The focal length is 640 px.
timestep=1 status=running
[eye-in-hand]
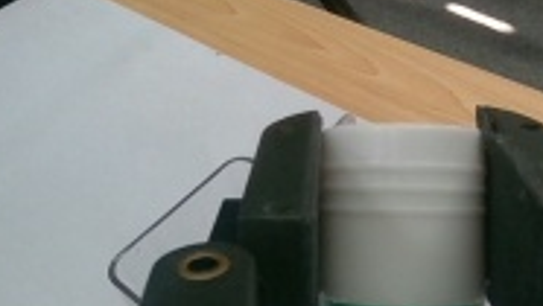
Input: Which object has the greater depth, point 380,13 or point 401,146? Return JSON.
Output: {"answer": "point 380,13"}
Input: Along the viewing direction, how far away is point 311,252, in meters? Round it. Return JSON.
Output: {"answer_m": 0.08}
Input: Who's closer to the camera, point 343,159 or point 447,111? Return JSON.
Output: {"answer": "point 343,159"}
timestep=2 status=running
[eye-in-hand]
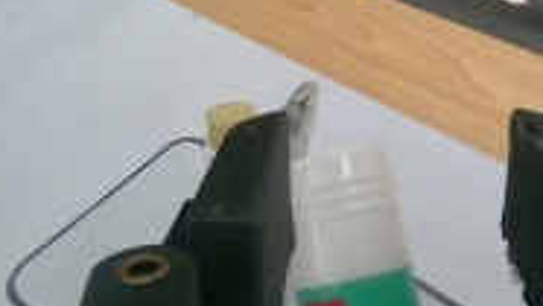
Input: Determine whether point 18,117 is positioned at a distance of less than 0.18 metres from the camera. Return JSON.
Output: {"answer": false}
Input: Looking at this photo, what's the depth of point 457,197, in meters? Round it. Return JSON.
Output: {"answer_m": 0.28}
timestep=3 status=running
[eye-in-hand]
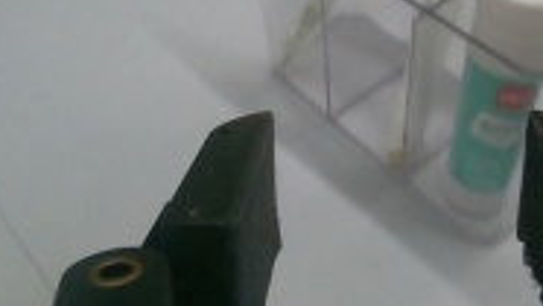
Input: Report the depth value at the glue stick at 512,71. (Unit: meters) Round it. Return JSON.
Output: {"answer_m": 0.16}
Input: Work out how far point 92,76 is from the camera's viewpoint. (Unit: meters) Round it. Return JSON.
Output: {"answer_m": 0.29}
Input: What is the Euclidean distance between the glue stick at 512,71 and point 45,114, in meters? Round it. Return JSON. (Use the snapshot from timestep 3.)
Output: {"answer_m": 0.20}
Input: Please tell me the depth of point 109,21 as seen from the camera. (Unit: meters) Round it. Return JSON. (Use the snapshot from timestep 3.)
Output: {"answer_m": 0.32}
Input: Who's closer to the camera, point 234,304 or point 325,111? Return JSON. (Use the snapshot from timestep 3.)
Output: {"answer": "point 234,304"}
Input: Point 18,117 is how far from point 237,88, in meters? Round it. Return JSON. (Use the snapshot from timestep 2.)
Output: {"answer_m": 0.12}
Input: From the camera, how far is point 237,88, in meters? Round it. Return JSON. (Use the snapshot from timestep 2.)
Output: {"answer_m": 0.35}
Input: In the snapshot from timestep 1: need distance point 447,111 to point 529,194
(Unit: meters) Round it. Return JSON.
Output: {"answer_m": 0.33}
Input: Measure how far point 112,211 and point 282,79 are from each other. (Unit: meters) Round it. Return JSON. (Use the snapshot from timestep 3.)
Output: {"answer_m": 0.09}
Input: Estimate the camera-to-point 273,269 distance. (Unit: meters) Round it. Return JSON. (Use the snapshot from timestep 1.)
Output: {"answer_m": 0.08}
